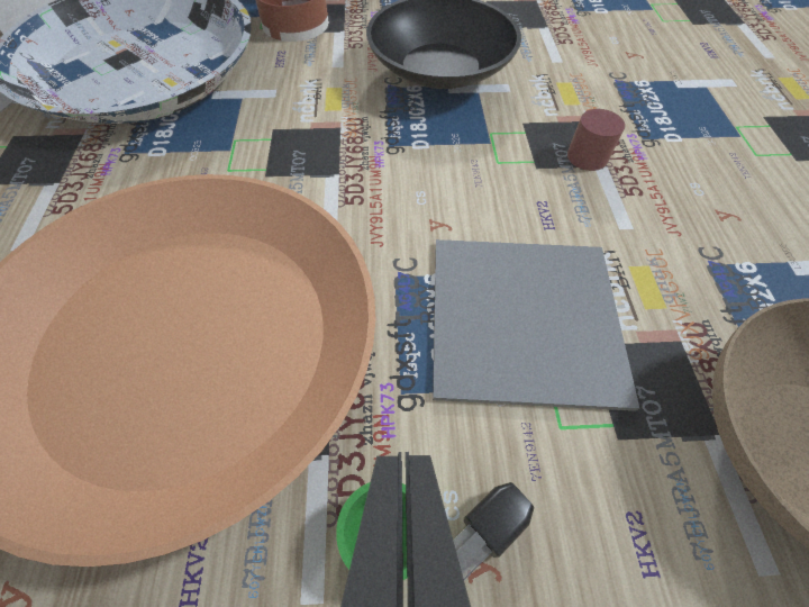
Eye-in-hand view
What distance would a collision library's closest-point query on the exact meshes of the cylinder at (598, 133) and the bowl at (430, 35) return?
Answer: 6 centimeters
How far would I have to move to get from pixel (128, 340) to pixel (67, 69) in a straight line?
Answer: 25 centimeters
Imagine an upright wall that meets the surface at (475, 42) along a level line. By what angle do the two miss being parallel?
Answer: 55 deg
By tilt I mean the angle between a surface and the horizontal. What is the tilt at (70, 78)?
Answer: 0 deg
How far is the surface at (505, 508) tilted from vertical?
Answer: 90 deg
